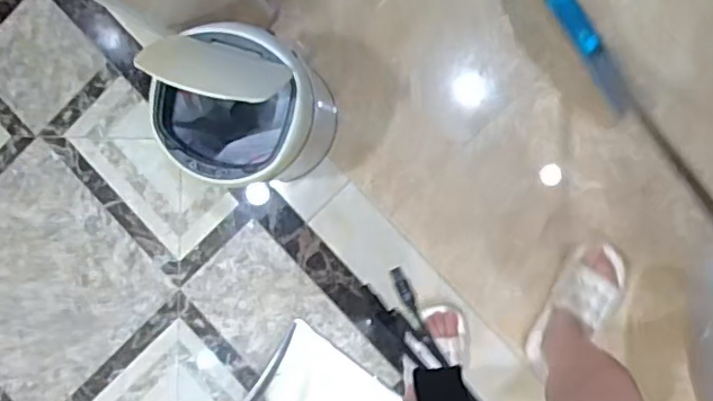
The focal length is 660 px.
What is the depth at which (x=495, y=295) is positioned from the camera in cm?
125.1

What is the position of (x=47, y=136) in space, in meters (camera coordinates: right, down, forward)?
(-0.646, -0.133, 1.368)

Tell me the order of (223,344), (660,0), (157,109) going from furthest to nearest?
(223,344), (660,0), (157,109)

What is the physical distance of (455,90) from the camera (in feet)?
4.133

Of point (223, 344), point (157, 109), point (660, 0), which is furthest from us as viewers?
point (223, 344)

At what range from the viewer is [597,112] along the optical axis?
3.972 ft

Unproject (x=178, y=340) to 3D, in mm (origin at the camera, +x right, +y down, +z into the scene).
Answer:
(-363, 286, 1336)

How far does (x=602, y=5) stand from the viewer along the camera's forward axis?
119.7 centimetres

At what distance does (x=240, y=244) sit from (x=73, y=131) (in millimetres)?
428

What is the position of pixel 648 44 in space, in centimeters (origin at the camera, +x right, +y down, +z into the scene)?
(52.6, -28.1, 118.8)

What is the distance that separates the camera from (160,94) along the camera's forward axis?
95.5cm

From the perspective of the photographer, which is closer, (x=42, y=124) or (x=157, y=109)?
(x=157, y=109)

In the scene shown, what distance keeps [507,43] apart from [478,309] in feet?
1.662

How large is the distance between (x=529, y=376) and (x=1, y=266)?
1.097 meters

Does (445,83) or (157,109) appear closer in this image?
(157,109)

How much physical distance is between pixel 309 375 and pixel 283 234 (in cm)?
28.7

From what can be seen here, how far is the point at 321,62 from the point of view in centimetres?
128.8

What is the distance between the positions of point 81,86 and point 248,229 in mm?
459

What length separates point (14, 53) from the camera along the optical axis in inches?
54.00

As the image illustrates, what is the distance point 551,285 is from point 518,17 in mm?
503

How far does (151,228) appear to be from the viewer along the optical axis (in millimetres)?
1339

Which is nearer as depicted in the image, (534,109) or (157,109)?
(157,109)

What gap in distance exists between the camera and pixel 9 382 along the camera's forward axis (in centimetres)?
137.0
